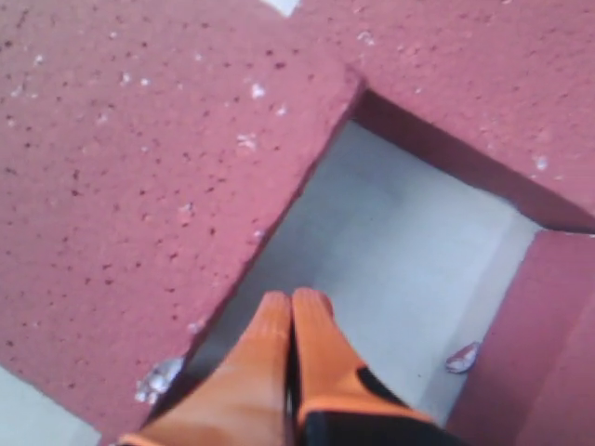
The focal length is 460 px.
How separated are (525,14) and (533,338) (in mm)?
114

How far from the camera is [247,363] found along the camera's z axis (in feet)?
0.266

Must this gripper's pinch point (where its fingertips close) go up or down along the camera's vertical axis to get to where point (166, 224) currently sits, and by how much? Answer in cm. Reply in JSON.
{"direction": "up", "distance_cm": 2.6}

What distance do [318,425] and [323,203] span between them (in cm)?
13.3

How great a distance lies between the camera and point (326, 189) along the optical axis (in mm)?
192

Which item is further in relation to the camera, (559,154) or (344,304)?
(344,304)

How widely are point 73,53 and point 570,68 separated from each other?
0.506 feet

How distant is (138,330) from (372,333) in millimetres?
103

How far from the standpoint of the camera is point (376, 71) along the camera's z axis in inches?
5.81

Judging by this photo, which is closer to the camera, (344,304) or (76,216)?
(76,216)

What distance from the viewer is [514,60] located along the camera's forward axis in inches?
5.98

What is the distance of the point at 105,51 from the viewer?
0.127 meters

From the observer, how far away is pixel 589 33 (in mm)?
153

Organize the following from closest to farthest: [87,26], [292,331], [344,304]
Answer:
1. [292,331]
2. [87,26]
3. [344,304]

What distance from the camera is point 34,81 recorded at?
0.417 ft

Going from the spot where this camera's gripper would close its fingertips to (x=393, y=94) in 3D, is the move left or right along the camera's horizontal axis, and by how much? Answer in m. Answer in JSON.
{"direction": "right", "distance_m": 0.032}

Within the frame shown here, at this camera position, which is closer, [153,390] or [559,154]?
[153,390]

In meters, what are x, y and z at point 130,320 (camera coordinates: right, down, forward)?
(-0.046, 0.033, 0.130)

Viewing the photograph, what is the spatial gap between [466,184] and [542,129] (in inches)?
1.83

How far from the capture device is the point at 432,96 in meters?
0.149

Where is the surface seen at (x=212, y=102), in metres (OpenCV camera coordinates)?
(-0.023, -0.028, 0.128)

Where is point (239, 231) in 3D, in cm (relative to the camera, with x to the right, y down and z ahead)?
(-1.6, 0.8, 12.9)

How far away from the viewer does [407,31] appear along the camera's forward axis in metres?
0.149

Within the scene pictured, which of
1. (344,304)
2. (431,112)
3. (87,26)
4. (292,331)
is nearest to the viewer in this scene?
(292,331)

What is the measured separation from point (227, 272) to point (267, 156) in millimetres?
35

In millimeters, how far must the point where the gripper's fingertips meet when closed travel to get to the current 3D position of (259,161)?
46

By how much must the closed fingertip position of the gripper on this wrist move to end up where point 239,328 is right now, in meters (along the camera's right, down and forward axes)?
(-0.023, 0.020, 0.070)
